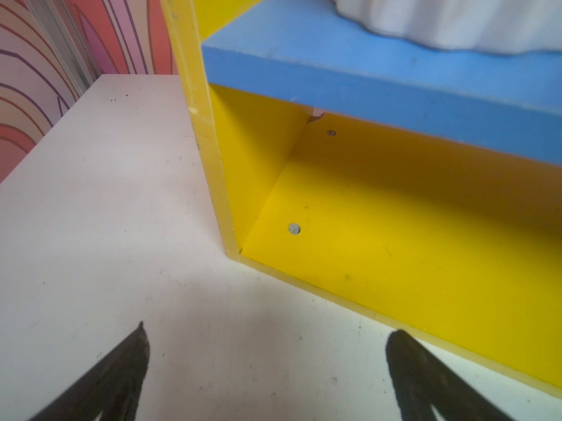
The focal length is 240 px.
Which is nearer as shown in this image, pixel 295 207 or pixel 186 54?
pixel 186 54

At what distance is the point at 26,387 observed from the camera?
0.133 m

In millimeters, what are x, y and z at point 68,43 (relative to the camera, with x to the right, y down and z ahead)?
(-312, -230, 331)

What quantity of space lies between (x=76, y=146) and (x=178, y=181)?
0.140 meters

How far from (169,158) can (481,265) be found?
28.7 centimetres

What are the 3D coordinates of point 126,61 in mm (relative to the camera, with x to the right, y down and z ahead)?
(-249, -225, 370)

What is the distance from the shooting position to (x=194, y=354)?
14.8cm

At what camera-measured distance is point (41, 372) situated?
0.452ft

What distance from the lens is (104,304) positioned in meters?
0.162

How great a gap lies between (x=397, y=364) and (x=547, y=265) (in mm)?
175

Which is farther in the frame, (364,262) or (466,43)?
(364,262)

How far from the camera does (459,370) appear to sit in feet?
0.501

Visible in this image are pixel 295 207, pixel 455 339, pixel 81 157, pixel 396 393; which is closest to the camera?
pixel 396 393

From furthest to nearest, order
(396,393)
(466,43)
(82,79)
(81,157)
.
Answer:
(82,79), (81,157), (396,393), (466,43)

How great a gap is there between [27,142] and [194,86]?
1.186ft

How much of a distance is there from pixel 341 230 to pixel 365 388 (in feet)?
0.311

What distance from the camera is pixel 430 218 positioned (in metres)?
0.202

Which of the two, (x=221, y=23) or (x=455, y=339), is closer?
(x=221, y=23)

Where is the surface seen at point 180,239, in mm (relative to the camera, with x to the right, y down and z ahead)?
(-83, 22, 195)

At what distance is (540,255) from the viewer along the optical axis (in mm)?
189

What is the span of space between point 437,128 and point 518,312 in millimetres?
169

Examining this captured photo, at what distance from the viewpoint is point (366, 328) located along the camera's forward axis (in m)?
0.163

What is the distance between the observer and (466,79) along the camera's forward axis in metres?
0.064
